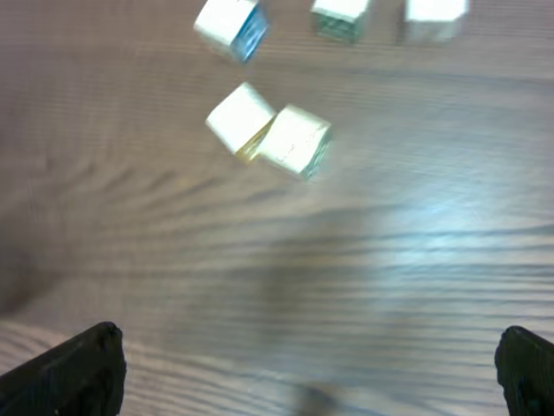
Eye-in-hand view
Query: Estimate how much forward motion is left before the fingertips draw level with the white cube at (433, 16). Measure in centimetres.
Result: 17.8 centimetres.
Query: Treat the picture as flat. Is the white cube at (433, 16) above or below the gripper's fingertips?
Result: Above.
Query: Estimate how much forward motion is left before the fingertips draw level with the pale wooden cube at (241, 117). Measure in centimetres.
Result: 15.7 centimetres.
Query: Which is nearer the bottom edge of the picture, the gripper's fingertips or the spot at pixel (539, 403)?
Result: The spot at pixel (539, 403).
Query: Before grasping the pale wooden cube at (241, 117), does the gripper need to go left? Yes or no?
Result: Yes.
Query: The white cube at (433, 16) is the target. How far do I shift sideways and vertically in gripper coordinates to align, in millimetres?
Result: Right: 67 millimetres and up: 82 millimetres.
